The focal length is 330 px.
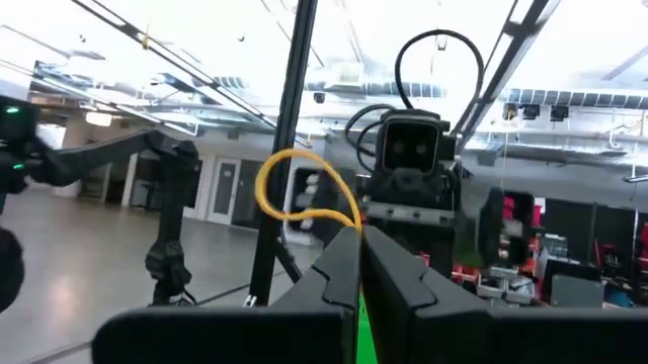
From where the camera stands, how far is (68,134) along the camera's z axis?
17.117 ft

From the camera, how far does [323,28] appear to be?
11.379 ft

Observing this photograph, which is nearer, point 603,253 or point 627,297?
point 627,297

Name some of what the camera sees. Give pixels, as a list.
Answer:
- yellow rubber band (299, 192)

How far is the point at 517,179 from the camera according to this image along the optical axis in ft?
14.407

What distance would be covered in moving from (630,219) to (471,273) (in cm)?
305.1

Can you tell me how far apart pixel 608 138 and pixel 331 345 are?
5225 millimetres

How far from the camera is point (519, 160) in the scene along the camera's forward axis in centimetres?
440.3

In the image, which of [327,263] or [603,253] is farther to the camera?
[603,253]

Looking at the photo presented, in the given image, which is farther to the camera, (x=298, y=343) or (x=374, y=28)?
(x=374, y=28)

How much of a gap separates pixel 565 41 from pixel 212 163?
16.112 ft

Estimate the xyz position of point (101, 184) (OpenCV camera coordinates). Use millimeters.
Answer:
(-3921, 21, 5632)

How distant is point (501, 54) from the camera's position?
2460 mm

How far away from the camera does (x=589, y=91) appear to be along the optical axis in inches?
136.93

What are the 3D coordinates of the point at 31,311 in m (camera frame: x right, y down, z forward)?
(-2.151, 0.943, 2.351)

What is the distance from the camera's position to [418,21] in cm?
311.6

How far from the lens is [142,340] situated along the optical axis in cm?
3.5

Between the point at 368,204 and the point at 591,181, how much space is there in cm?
520.0
